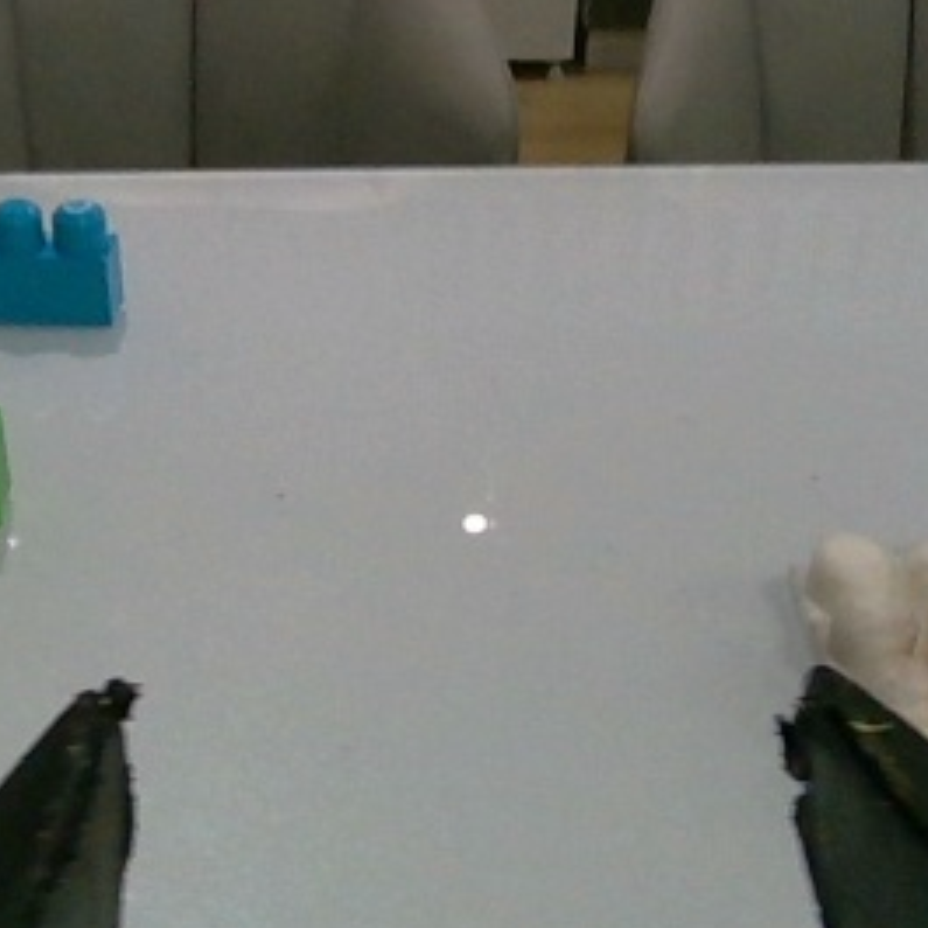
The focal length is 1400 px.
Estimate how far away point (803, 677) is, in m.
0.471
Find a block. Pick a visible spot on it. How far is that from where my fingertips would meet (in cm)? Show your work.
Where the fingertips would meet: at (416, 676), depth ≈ 10.2 cm
Block: at (8, 274), depth ≈ 68.7 cm
Forward = object depth - fingertip depth = 68.7 - 10.2 = 58.5 cm
Right of the fingertips ≈ -14.9 cm
Down from the fingertips ≈ -7.4 cm
Total distance = √(forward² + right² + down²) = √(58.5² + (-14.9)² + (-7.4)²) = 60.8 cm
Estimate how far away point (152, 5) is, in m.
0.955
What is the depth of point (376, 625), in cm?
50.2
